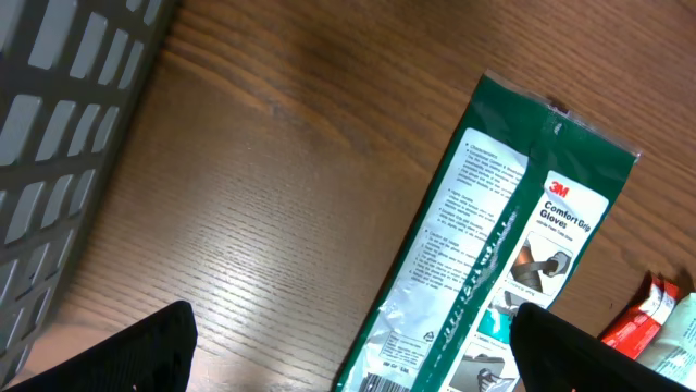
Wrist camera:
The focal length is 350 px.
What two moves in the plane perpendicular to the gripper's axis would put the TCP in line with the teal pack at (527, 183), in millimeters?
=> The gripper should go 129 millimeters right and 31 millimeters down.
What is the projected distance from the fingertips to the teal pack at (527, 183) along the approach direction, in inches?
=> Looks like 6.4 inches.
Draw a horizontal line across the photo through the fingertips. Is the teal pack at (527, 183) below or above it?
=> In the photo, the teal pack at (527, 183) is above the fingertips.
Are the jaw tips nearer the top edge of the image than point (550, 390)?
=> Yes.
